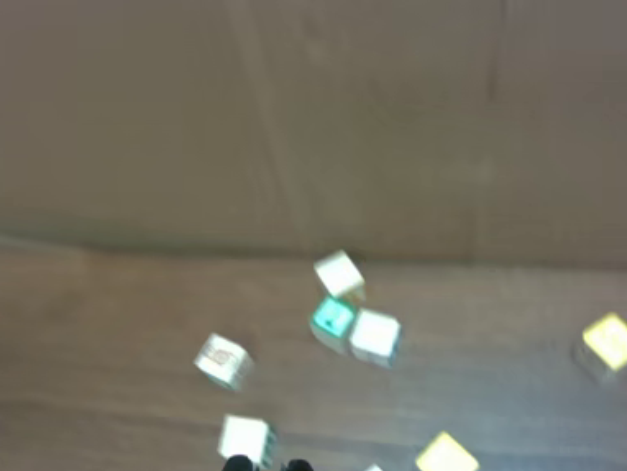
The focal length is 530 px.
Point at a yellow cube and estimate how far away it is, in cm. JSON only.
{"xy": [445, 463], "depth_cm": 35.3}
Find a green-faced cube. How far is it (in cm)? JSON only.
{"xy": [332, 319], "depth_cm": 42.3}
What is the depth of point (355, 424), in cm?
41.1
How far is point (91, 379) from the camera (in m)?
0.486
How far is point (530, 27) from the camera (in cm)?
26.3
